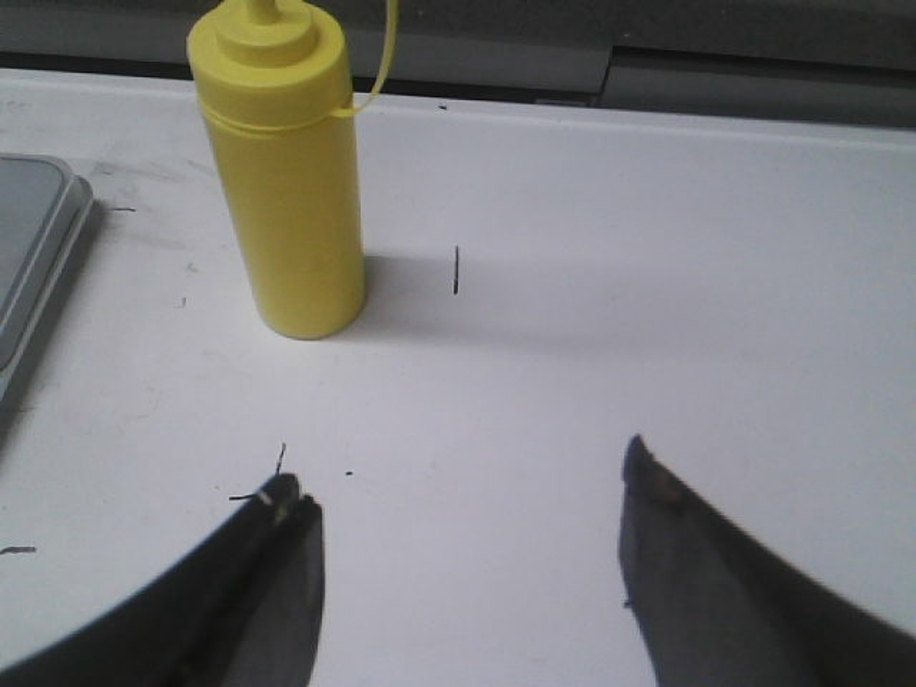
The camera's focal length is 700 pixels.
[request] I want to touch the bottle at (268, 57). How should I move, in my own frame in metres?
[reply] Left 0.073 metres, up 0.072 metres, forward 0.181 metres
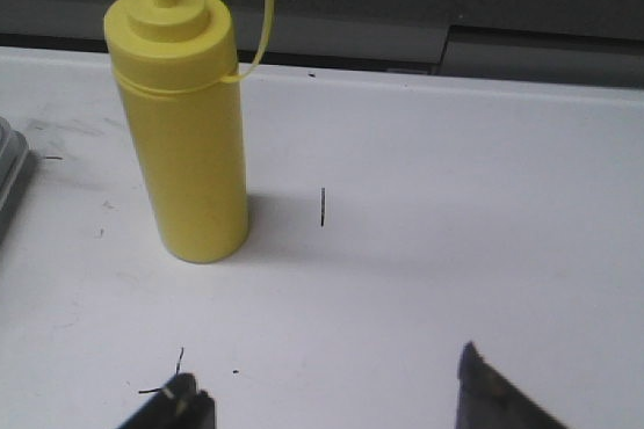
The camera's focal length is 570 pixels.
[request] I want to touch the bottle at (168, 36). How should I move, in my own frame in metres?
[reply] Left 0.074 metres, up 0.072 metres, forward 0.181 metres
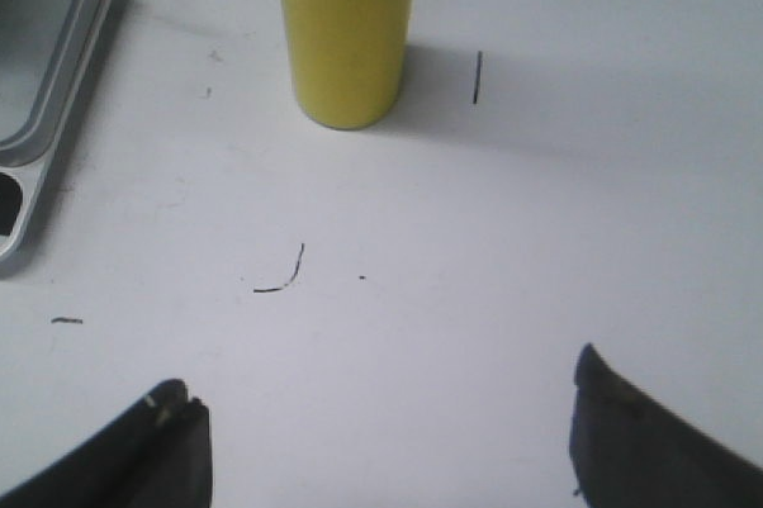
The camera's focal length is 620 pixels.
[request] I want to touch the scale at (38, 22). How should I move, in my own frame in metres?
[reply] Left 0.180 metres, up 0.066 metres, forward 0.251 metres
